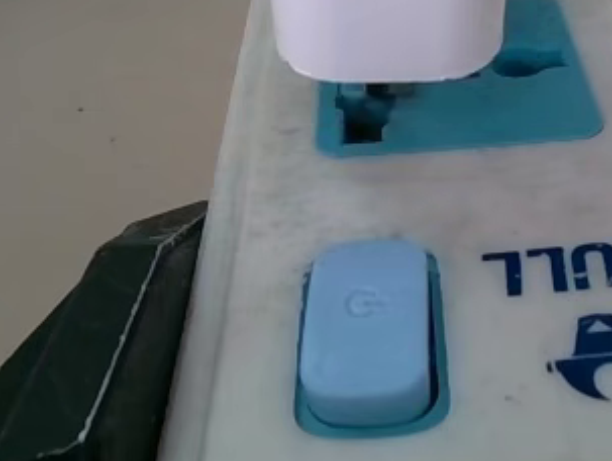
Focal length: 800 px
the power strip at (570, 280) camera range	7.3 cm.
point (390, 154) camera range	8.8 cm.
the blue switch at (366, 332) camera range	6.9 cm.
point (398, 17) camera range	7.3 cm.
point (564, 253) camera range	7.5 cm.
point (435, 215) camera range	8.1 cm.
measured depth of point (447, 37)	7.5 cm.
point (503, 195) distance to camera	8.2 cm.
